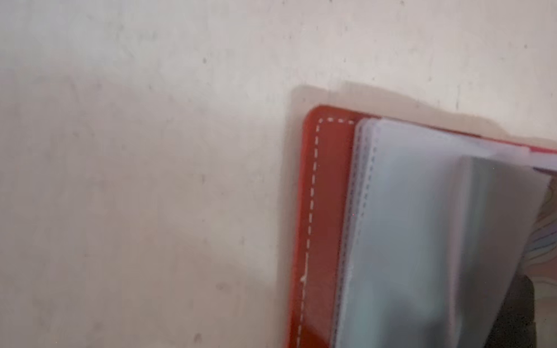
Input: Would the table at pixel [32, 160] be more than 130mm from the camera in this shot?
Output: No.
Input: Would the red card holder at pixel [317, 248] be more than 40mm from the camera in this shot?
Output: Yes.
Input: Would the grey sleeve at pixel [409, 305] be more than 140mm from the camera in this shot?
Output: No.
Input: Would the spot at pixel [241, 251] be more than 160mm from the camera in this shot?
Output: No.
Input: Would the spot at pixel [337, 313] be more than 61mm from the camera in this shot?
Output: Yes.
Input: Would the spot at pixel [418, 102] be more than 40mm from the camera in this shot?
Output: Yes.
